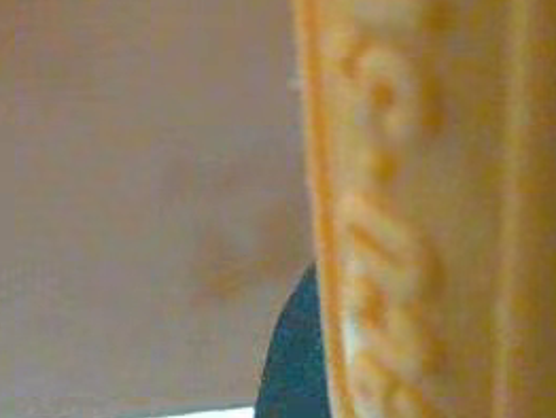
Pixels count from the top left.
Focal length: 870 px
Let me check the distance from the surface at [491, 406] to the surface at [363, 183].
0.018 m

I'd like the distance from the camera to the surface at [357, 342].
0.070 m

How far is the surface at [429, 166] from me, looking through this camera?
0.056 m

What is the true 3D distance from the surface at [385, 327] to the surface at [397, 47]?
0.023 m

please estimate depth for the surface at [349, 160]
0.062 m

